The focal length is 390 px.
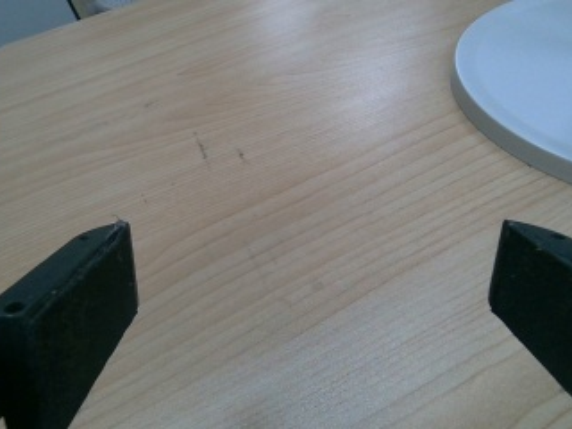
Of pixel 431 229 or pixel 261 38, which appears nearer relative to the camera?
pixel 431 229

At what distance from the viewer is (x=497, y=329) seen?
0.160 meters

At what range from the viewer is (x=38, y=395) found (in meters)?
0.063

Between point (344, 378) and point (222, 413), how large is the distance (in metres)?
0.050

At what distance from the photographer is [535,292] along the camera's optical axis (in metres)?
0.080

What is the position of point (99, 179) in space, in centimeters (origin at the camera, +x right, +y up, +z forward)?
(-12.0, 2.2, 24.4)

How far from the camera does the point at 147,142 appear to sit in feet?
0.861

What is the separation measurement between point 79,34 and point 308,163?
311 millimetres

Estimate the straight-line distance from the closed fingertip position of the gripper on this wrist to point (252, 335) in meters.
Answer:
0.075

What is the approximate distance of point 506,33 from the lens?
10.68 inches

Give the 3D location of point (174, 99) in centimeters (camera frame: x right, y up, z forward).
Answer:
(-8.5, 8.8, 29.1)

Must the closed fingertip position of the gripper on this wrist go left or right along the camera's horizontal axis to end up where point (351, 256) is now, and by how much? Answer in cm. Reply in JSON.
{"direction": "right", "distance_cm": 2.6}

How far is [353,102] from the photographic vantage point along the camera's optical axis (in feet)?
0.861

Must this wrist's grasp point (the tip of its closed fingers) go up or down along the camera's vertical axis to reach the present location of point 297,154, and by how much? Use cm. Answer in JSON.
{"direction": "up", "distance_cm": 4.4}

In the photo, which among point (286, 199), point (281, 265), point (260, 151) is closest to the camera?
point (281, 265)

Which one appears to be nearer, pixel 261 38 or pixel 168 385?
pixel 168 385

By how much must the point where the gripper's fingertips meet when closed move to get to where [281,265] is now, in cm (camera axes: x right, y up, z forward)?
(-0.7, -1.7, 7.6)

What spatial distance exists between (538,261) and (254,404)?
117 millimetres

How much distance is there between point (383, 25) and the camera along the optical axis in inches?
12.62

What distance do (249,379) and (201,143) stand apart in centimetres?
15.5

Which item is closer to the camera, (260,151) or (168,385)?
(168,385)

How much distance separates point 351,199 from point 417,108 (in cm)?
8.7

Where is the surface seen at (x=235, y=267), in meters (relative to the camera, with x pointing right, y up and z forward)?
(-0.026, -0.026, 0.193)

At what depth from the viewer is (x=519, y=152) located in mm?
214

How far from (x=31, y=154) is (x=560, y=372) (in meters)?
0.313

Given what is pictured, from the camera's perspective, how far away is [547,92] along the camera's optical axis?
0.230m

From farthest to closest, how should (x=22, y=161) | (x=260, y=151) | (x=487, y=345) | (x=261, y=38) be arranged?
(x=261, y=38)
(x=22, y=161)
(x=260, y=151)
(x=487, y=345)
